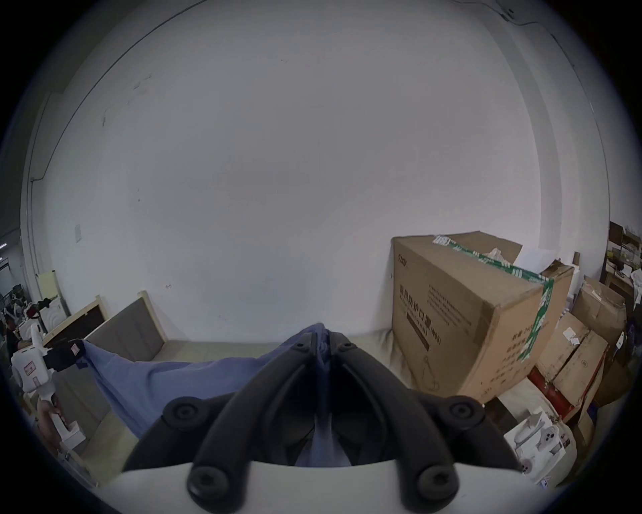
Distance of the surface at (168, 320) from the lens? That's 95.8 centimeters.
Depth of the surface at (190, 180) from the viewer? Roughly 73.7 centimeters from the viewpoint.
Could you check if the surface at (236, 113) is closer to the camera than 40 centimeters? no
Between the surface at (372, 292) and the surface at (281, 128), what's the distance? My estimate is 87.4 centimeters.
